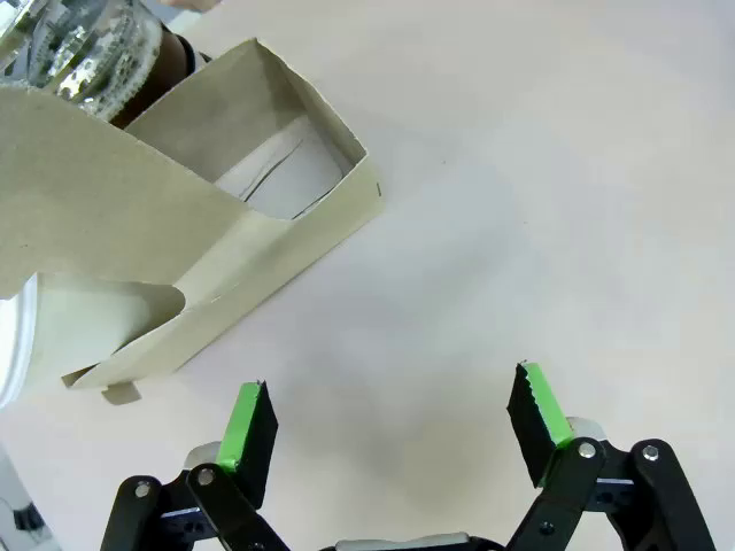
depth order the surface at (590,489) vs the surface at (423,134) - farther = the surface at (423,134)
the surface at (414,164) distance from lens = 9 in
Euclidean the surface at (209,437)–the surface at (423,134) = 9 in
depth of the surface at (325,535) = 9 in
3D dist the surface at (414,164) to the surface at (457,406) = 6 in
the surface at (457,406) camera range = 9 in
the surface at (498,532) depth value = 9 in
